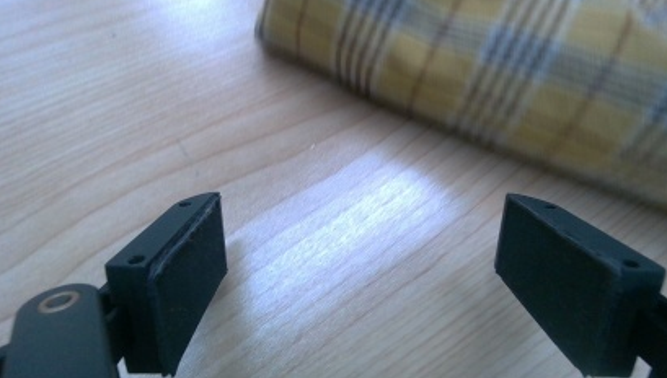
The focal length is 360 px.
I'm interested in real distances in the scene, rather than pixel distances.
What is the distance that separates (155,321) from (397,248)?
7.4cm

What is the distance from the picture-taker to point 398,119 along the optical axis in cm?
14.0

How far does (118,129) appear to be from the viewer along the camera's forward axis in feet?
0.422

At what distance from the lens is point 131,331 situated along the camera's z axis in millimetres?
62

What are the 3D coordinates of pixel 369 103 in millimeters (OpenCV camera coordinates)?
(14, -34, 143)

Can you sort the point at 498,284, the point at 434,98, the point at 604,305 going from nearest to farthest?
the point at 604,305, the point at 498,284, the point at 434,98

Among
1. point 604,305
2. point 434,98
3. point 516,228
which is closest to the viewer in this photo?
point 604,305

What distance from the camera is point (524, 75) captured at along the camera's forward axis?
0.122 meters

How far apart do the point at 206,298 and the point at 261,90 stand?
0.089 meters

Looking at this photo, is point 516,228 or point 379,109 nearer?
point 516,228

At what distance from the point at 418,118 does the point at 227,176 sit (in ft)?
0.251

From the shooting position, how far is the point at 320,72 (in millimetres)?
148

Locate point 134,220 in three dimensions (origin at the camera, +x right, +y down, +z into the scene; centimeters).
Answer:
(-6.4, 1.0, 11.2)

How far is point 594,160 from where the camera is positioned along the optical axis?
12.6 cm

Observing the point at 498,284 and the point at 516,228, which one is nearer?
the point at 516,228

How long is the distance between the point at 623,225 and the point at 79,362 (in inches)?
6.22

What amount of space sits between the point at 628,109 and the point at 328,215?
0.105 m

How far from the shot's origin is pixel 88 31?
5.98 inches

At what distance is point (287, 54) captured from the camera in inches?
5.93

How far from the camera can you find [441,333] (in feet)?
0.337

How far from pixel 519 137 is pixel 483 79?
2.6cm

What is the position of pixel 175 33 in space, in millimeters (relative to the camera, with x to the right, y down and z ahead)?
(-70, -69, 155)

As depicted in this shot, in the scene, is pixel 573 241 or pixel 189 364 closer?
pixel 573 241
